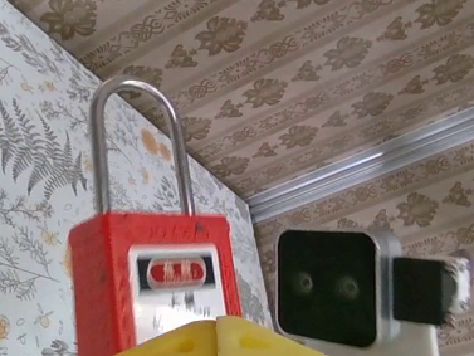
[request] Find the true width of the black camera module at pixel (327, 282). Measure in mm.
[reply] I'd put it at 36 mm.
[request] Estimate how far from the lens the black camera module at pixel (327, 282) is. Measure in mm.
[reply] 179 mm or so.
